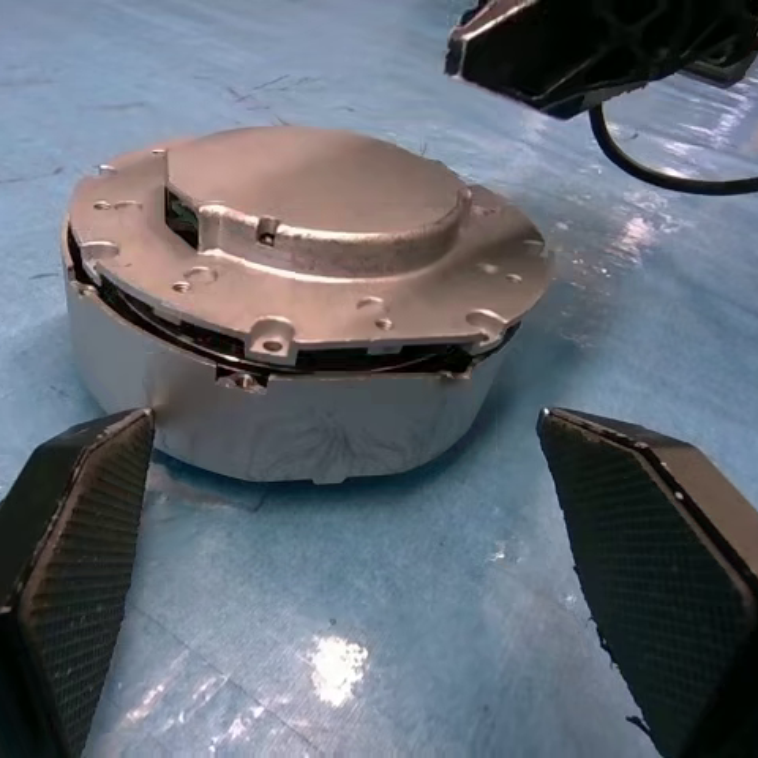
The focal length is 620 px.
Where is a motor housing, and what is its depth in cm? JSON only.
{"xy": [278, 417], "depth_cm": 10.0}
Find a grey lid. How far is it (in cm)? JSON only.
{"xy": [296, 213], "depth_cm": 10.4}
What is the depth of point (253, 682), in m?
0.089
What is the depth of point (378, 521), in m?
0.114
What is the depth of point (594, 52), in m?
0.108
